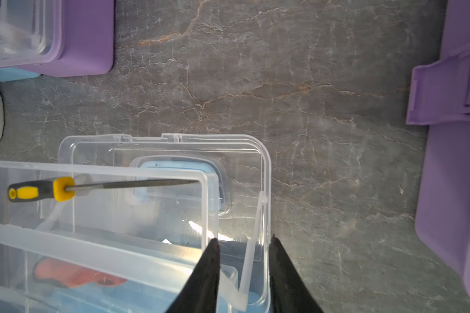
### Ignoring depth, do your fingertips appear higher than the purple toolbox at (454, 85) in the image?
No.

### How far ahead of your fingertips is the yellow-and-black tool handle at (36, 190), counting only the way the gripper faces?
That'd be 40 millimetres.

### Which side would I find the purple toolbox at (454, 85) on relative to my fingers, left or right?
My answer: right.

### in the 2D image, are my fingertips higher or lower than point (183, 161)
In the 2D image, the fingertips appear lower than point (183, 161).

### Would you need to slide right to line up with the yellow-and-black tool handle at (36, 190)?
No

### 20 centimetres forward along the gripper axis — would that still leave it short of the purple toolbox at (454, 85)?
No

